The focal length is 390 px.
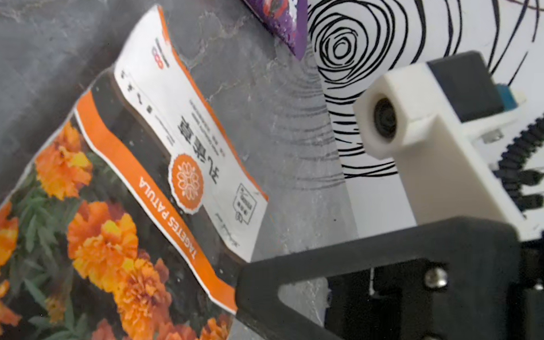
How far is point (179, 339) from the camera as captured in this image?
13.9 centimetres

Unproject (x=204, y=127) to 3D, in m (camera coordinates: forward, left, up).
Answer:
(0.184, 0.033, 0.019)

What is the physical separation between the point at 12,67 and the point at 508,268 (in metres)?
0.165

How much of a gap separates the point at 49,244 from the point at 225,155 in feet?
0.371

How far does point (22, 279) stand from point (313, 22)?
0.468m

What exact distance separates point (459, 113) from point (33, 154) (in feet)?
0.558

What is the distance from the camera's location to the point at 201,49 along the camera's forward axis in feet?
0.704

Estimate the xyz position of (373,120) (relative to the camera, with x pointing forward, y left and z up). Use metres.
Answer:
(0.213, -0.046, 0.021)

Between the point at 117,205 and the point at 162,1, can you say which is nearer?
the point at 117,205

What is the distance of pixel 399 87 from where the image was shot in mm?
193

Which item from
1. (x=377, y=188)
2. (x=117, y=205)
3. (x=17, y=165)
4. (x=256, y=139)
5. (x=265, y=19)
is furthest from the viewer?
(x=377, y=188)

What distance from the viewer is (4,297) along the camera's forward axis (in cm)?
8.0

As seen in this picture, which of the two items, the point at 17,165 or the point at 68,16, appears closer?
the point at 17,165

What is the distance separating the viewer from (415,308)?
0.145 metres

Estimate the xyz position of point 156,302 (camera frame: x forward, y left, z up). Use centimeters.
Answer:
(13.0, 4.1, -4.5)

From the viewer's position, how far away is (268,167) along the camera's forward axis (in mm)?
273

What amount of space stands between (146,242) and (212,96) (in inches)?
4.18

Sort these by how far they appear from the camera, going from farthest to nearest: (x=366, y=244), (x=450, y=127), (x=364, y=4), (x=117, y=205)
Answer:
(x=364, y=4) → (x=450, y=127) → (x=366, y=244) → (x=117, y=205)

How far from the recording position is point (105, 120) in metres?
0.125

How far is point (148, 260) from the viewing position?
0.130 meters

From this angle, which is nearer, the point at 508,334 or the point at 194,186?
the point at 508,334

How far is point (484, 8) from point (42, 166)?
466mm

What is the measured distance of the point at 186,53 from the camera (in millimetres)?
199
